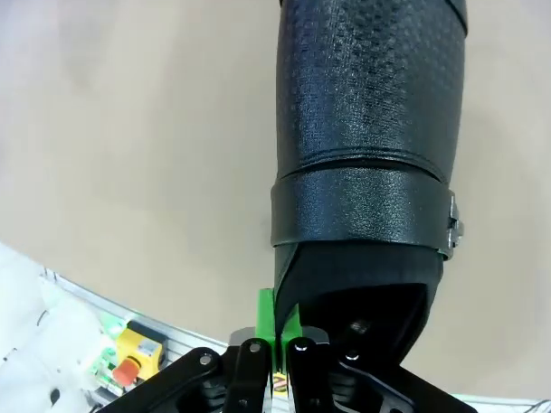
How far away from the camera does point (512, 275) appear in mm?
195

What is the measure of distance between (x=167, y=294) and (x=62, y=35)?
24.9 cm

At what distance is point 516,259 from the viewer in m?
0.190

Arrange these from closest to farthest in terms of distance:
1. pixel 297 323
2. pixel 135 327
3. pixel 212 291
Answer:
pixel 297 323 → pixel 212 291 → pixel 135 327

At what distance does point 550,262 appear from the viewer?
0.183 m

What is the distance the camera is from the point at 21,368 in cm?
36.6

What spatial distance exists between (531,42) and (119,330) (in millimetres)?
659

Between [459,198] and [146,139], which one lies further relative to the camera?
[146,139]

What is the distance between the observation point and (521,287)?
195 millimetres

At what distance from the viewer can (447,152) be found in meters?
0.100

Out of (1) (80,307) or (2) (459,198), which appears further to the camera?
(1) (80,307)

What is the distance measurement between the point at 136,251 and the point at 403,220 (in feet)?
0.786

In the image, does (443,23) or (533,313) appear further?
(533,313)

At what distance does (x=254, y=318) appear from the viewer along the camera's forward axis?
262 mm

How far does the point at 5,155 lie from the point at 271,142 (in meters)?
0.306

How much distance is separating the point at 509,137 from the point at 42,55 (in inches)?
14.67

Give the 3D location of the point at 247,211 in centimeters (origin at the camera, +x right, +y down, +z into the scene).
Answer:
(-1.9, 0.4, 22.8)

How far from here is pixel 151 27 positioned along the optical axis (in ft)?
0.641

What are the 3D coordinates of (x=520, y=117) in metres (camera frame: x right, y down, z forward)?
(0.153, -0.057, 0.160)

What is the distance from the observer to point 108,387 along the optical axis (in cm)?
52.0

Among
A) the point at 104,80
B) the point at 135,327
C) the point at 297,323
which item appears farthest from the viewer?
the point at 135,327

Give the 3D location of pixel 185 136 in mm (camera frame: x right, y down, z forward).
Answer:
(-62, -49, 219)

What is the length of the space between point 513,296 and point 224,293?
0.232 metres
